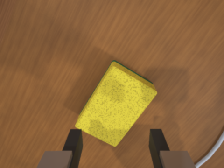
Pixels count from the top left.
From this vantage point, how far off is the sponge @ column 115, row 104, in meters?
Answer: 0.217 m
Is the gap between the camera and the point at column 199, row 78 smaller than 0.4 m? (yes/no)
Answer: yes
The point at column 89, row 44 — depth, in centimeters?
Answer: 22.3 cm
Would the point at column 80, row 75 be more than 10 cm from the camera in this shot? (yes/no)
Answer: yes
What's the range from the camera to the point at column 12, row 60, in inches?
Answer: 9.2 in
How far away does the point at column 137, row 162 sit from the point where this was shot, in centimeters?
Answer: 29.1 cm
